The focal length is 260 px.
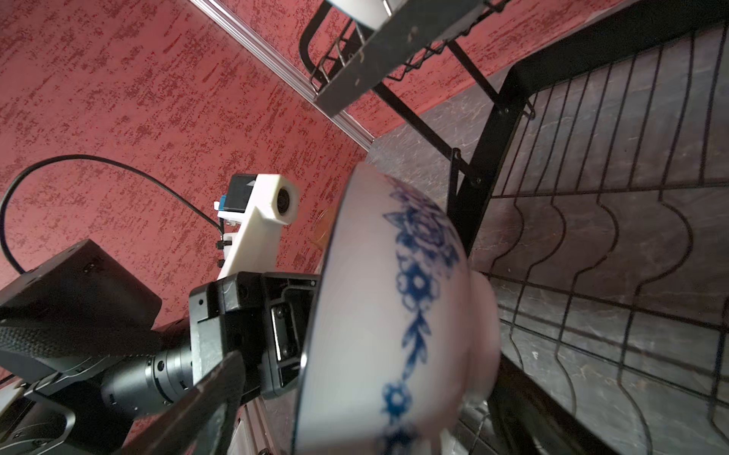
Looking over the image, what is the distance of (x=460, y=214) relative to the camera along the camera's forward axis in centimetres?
28.4

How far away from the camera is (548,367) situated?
0.681 feet

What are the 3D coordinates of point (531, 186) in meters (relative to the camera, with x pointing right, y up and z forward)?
(0.185, 0.035, 0.276)

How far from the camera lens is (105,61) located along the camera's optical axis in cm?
52.6

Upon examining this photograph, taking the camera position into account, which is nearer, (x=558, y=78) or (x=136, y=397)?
(x=136, y=397)

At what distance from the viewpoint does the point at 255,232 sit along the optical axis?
18.7cm

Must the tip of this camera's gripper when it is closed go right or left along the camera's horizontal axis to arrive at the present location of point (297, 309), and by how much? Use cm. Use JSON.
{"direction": "left", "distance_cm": 3.8}

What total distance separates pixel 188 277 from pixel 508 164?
65.9 centimetres

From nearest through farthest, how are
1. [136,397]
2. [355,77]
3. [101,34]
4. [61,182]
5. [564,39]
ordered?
[355,77] → [136,397] → [564,39] → [61,182] → [101,34]

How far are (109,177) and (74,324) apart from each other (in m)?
0.54

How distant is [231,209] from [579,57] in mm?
378

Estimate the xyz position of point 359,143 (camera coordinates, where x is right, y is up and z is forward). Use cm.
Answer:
(-0.2, 23.0, 81.8)

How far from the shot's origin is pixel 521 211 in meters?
0.27

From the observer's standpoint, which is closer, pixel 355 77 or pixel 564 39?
pixel 355 77

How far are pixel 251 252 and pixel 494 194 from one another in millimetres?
275

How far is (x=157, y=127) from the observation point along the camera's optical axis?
0.57 meters

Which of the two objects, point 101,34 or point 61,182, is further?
point 101,34

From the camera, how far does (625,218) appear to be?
0.659ft

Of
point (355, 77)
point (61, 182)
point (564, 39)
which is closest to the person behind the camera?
point (355, 77)

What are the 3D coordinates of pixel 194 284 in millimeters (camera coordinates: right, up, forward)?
(-379, -138, 590)

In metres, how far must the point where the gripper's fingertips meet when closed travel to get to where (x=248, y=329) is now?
0.08

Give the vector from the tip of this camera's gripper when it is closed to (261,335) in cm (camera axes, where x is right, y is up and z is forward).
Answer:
(-5.7, -1.3, 5.6)

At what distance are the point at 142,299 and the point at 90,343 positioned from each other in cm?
3.1

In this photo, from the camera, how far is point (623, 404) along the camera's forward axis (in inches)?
6.74

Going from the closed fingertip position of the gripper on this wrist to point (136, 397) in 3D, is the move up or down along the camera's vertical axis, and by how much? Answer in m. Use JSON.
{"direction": "down", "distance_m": 0.056}

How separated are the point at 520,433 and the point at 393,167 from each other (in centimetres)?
57.0

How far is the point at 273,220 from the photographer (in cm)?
19.4
